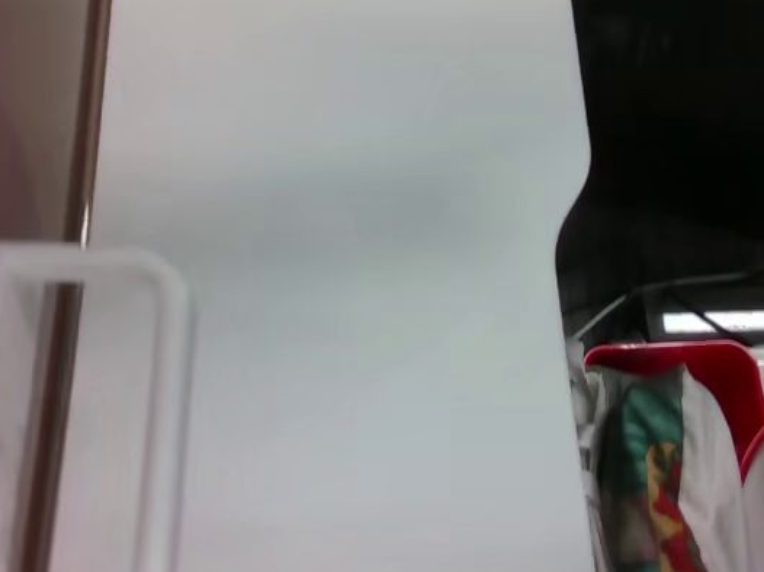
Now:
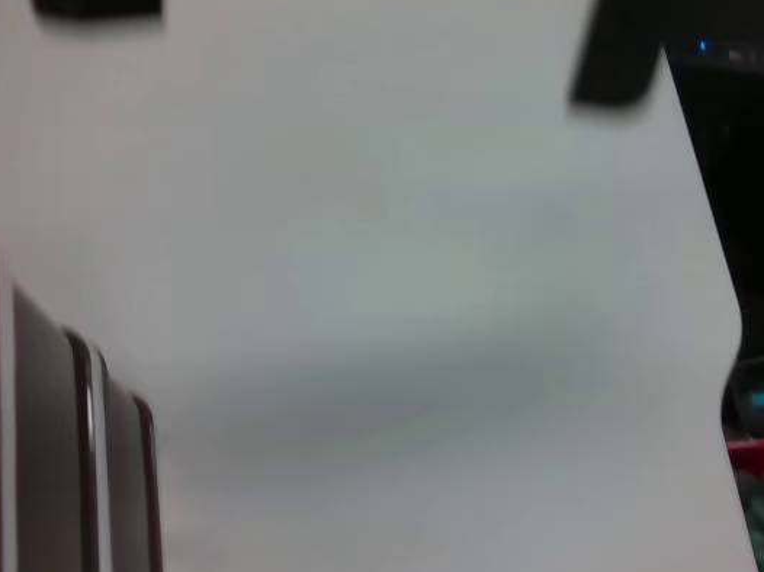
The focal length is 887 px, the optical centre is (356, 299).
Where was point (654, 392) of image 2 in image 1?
[491, 219]
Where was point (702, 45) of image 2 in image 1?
out of view
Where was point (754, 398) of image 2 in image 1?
[666, 318]
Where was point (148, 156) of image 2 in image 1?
out of view
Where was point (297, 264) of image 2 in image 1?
[137, 62]
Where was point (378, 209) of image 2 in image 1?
[230, 15]
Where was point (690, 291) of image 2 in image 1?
[543, 124]
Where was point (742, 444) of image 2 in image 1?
[634, 346]
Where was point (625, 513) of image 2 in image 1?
[444, 331]
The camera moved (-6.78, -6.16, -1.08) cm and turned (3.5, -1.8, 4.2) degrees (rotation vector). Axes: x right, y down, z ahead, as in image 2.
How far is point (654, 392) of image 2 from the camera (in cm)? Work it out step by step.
Same point in image 1: (491, 219)
Lens distortion: small
Without the rotation = (491, 219) rotated by (-3.5, 1.8, -4.2) degrees = (515, 262)
Disparity in x = 515 - 654 = -139 px
Pixels from centre = 515 - 356 = 159 px
Depth = (focal length · move right - pixels from centre · move ahead) / disparity = (887 · (-6.78) - 159 · (-1.08)) / (-139) = (-6013.86 - (-171.72)) / (-139) = -5842.14 / (-139) = 42.0 cm
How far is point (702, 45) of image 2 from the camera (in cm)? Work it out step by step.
Same point in image 1: out of view, so can't triangulate
Depth ≈ 84.9 cm
